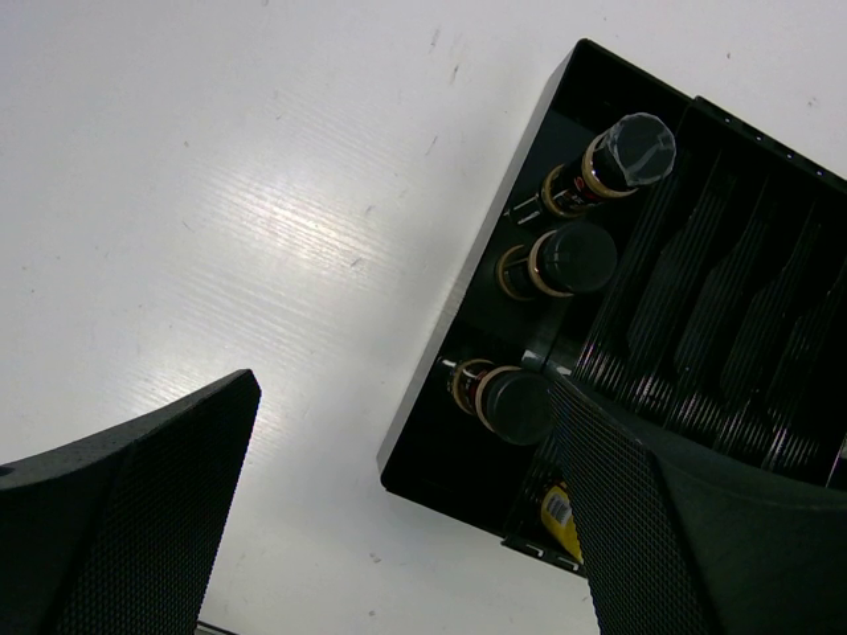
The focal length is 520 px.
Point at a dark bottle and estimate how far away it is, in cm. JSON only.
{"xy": [507, 397], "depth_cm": 27.1}
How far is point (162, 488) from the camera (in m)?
0.098
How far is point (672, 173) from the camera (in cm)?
38.7
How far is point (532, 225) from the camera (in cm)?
38.0
